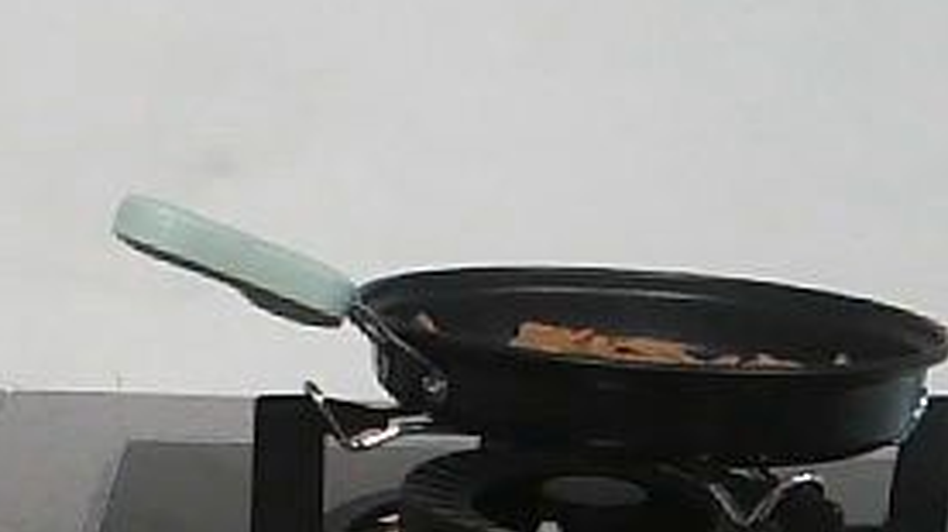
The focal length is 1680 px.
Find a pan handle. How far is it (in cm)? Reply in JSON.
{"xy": [300, 290], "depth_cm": 41.2}
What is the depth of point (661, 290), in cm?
55.2
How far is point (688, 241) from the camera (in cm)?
74.0
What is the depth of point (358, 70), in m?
0.716
